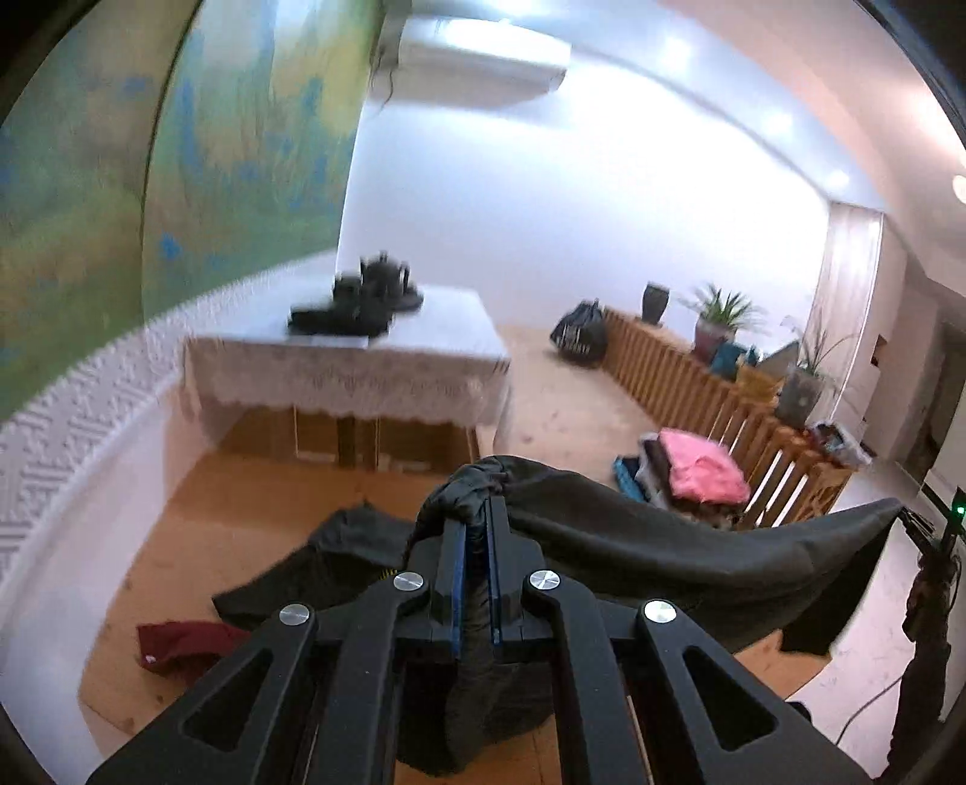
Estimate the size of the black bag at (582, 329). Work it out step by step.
True size ≈ 25.3 cm
Endpoints: (568, 313), (604, 356)
Size in pixels = √((604 − 568)² + (356 − 313)²) = 56 px
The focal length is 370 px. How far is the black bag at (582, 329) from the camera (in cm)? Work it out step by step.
Distance from the camera = focal length × true size ÷ size in pixels = 370 × 25.3 ÷ 56 = 167.2 cm
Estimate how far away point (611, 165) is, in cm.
160.9
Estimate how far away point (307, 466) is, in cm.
74.7
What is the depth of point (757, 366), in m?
0.817
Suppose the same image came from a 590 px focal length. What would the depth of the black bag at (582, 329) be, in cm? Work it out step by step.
Distance from the camera = focal length × true size ÷ size in pixels = 590 × 25.3 ÷ 56 = 266.6 cm
